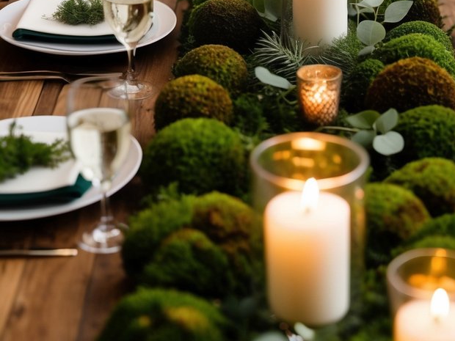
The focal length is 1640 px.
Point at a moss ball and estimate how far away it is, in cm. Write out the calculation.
Position in the image: (195, 158)
Edges: (143, 158), (245, 158)
Span in pixels = 245 - 143 = 102 px
Physical span ≈ 11.9 cm
Depth = focal length · physical span / span in pixels = 1640 · 11.9 / 102 = 191.3 cm
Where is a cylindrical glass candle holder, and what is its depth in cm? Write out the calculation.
Position in the image: (309, 228)
Edges: (307, 133), (314, 325)
Span in pixels = √((314 - 307)² + (325 - 133)²) = 192 px
Physical span ≈ 19.1 cm
Depth = focal length · physical span / span in pixels = 1640 · 19.1 / 192 = 163.1 cm
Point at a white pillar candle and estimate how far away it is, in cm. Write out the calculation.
Position in the image: (307, 255)
Edges: (307, 182), (310, 325)
Span in pixels = √((310 - 307)² + (325 - 182)²) = 143 px
Physical span ≈ 14.3 cm
Depth = focal length · physical span / span in pixels = 1640 · 14.3 / 143 = 164.0 cm
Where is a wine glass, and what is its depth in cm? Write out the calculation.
Position in the image: (98, 149)
Edges: (95, 78), (103, 251)
Span in pixels = √((103 - 95)² + (251 - 78)²) = 173 px
Physical span ≈ 19.2 cm
Depth = focal length · physical span / span in pixels = 1640 · 19.2 / 173 = 182.0 cm
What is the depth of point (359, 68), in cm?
214.4
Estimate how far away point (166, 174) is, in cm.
189.0
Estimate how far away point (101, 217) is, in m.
1.951
